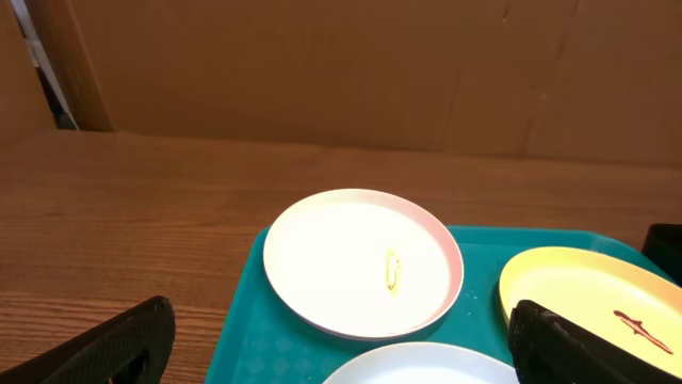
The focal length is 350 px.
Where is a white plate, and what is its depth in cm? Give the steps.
Pixel: (362, 260)
Edge pixels: (264, 264), (463, 264)
Size in pixels = 463 - 264 = 199 px
Real size ~ 18.2 cm
Distance from the camera = focal length * real size / size in pixels = 350 * 18.2 / 199 = 32.0 cm
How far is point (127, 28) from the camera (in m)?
0.56
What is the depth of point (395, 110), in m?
0.58
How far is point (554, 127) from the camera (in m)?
0.58
